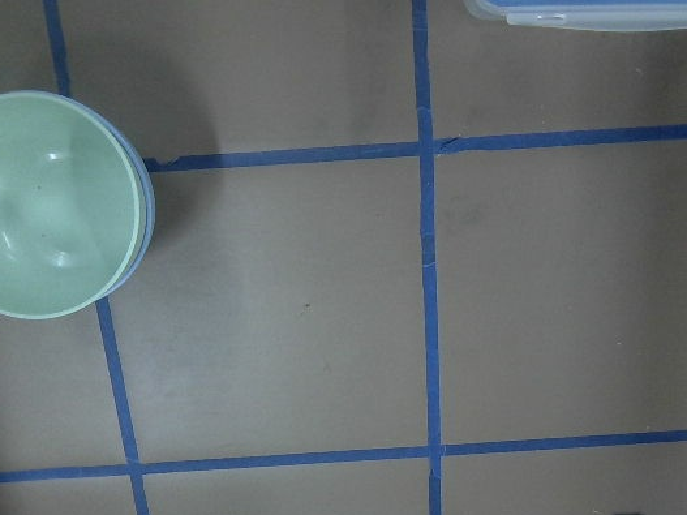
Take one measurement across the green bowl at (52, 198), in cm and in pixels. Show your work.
Actual size ≈ 13.3 cm
Opposite edges: (54, 94), (54, 316)
Size in pixels = 316 - 94 = 222 px
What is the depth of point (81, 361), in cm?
46.9
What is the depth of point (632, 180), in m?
0.433
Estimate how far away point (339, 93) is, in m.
0.415
